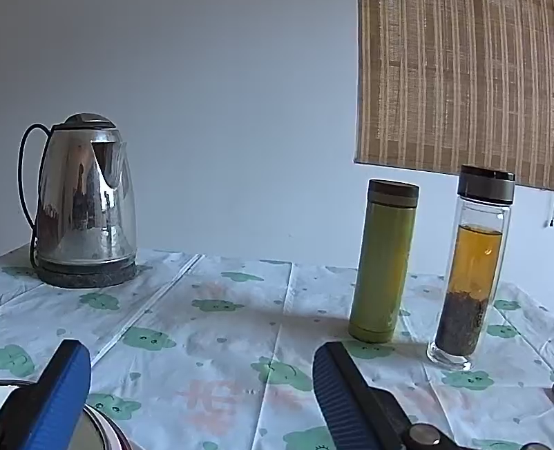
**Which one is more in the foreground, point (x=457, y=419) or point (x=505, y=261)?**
point (x=457, y=419)

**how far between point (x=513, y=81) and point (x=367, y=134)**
2.5 feet

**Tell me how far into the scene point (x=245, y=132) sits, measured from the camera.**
5.8 feet

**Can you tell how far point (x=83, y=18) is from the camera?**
5.6 feet

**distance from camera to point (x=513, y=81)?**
5.4 feet

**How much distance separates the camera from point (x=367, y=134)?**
5.9 feet

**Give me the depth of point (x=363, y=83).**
5.7 feet

